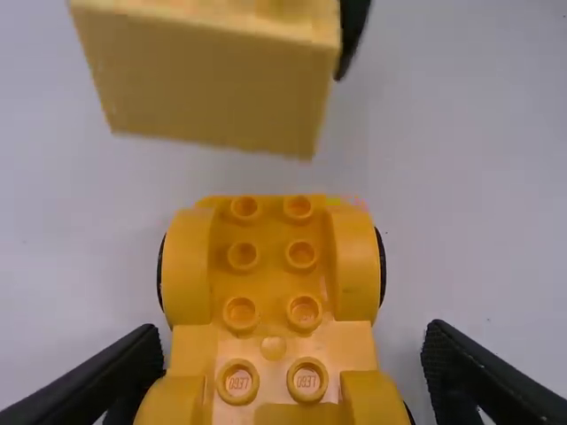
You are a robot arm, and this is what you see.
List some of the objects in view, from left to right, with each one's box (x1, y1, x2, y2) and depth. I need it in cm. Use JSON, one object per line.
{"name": "yellow block", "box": [69, 0, 341, 158], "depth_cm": 4.1}
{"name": "yellow toy car base", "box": [135, 195, 410, 425], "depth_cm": 8.9}
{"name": "yellow block", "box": [340, 371, 410, 425], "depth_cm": 7.1}

